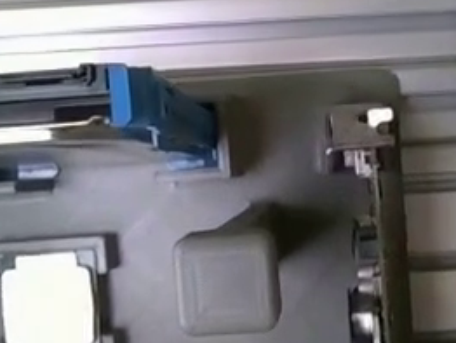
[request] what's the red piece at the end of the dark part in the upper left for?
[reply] that piece is blue, not red, and i can't tell its purpose.
[request] the rounded grey block at (230, 281), width
(in centimetres) No need to be exact. Write numbers in words.
[reply] three centimetres
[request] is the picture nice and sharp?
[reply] no, it's fairly soft and blurry, with fine details smeared.
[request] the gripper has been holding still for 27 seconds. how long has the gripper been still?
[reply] 27 seconds
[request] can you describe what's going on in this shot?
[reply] a dark grey board or plate with rounded corners sits on a ridged, light metallic surface. it has a rounded grey block standing up from it, a pale square piece at the lower left, and a dark part with a blue end at the upper left. some shiny metal fittings run along the right edge.
